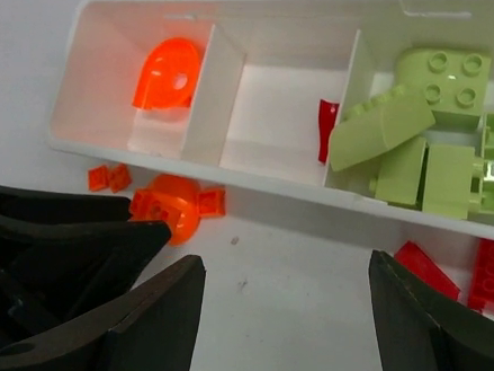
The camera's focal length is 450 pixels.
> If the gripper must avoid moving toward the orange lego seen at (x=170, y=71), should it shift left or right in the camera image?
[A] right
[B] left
A
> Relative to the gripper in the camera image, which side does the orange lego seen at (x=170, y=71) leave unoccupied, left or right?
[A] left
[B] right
B
